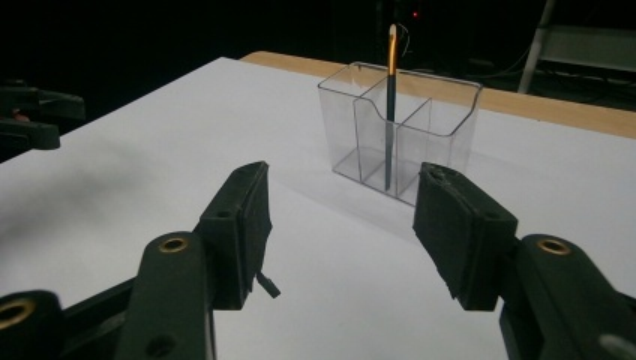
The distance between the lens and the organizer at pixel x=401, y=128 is 26 cm.
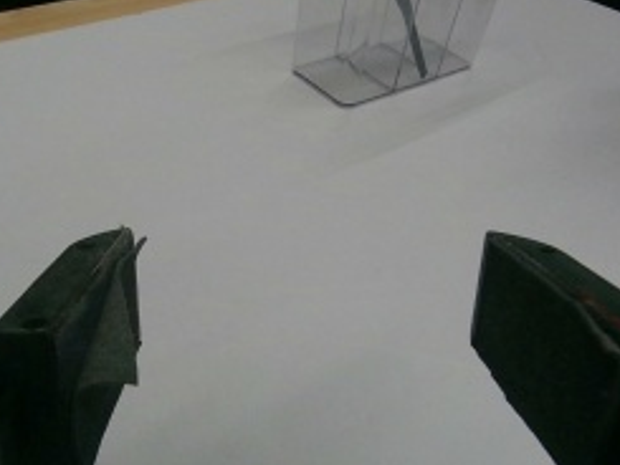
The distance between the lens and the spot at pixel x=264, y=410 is 22 cm.
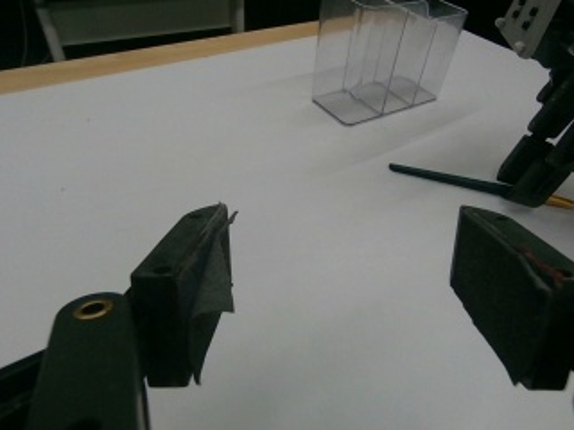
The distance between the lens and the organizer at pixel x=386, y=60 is 37 cm.
